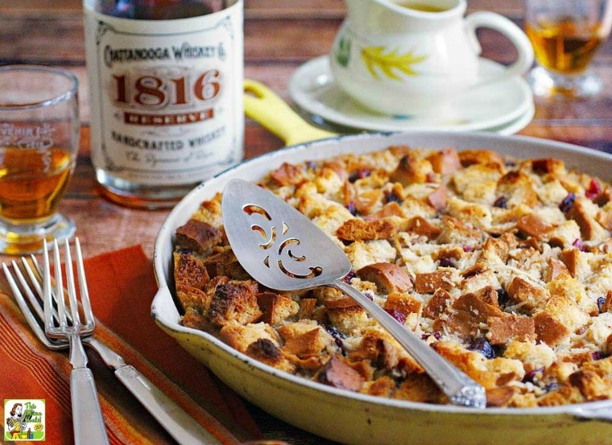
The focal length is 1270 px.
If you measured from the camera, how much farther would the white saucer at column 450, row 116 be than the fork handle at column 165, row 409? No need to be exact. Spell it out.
Four hundred one millimetres.

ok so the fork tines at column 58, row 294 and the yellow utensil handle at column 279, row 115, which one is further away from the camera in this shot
The yellow utensil handle.

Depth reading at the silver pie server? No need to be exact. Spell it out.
Seven hundred seventy-one millimetres.

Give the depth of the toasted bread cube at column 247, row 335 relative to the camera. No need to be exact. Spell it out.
Seven hundred thirteen millimetres.

